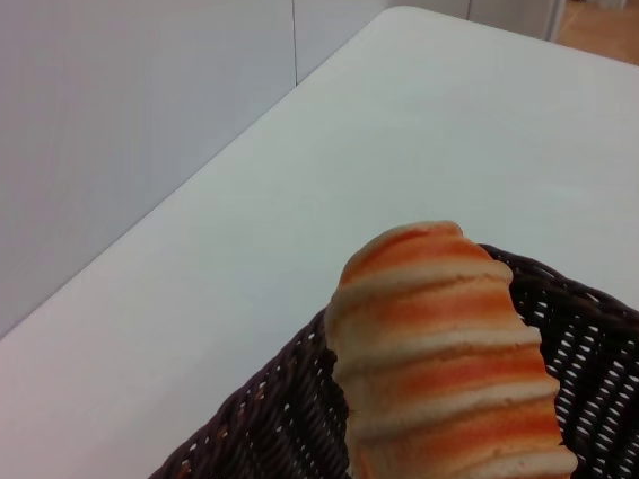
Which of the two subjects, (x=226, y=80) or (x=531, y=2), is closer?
(x=226, y=80)

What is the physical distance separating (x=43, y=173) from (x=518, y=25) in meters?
0.973

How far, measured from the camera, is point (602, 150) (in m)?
0.545

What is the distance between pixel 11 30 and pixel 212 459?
0.784 feet

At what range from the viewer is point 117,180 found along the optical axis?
0.465 metres

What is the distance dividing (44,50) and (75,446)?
0.216 m

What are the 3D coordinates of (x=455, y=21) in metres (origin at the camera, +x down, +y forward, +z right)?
(-0.218, 0.690, 0.136)

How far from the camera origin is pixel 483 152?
546mm

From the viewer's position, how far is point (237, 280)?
1.506ft

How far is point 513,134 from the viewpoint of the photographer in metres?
0.561

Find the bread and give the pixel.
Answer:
(449, 377)

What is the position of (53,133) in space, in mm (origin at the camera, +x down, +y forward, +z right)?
(-62, 402, -154)

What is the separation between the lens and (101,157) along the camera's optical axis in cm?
44.2

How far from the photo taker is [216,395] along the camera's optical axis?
0.398m

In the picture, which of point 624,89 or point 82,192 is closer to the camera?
point 82,192

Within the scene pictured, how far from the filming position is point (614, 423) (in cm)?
35.3

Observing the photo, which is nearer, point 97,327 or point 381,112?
point 97,327

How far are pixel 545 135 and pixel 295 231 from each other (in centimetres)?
22.6
